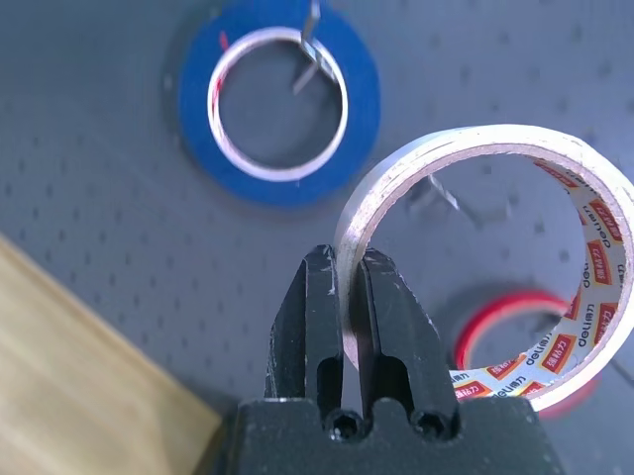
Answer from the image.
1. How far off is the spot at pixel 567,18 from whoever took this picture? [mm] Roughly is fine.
about 199 millimeters
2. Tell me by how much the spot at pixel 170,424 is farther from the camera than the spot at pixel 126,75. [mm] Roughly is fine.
about 45 millimeters
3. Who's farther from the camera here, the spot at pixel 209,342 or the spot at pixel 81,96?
the spot at pixel 209,342
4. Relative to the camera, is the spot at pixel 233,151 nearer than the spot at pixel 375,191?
no
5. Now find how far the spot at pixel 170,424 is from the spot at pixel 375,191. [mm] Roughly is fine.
about 271 millimeters
